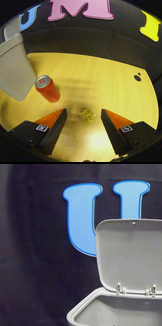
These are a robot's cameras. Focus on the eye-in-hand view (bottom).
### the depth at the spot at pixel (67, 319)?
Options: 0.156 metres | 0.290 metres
0.290 metres

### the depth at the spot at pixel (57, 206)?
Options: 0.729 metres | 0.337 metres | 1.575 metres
0.729 metres

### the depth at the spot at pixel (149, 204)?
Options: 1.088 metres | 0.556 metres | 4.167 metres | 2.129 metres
0.556 metres

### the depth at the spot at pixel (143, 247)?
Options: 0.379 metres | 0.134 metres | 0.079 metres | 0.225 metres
0.379 metres

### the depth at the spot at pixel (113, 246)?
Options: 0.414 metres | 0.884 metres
0.414 metres

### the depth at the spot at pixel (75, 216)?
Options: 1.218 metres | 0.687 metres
0.687 metres

